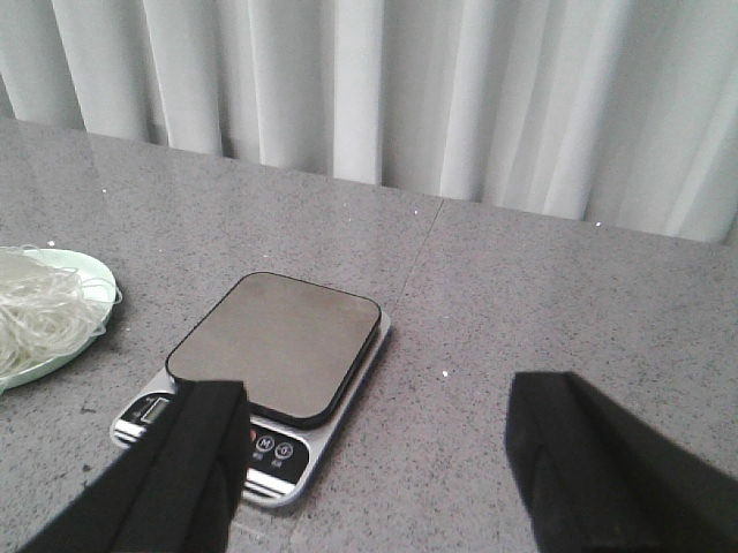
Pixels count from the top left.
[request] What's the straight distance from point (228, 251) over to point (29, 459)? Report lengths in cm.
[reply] 28 cm
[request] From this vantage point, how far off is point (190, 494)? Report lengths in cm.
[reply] 8 cm
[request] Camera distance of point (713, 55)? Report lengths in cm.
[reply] 57 cm
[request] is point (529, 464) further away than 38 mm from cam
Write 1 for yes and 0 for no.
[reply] 1
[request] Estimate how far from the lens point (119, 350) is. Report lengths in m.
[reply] 0.49 m
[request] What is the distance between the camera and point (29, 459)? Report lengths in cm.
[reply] 40 cm
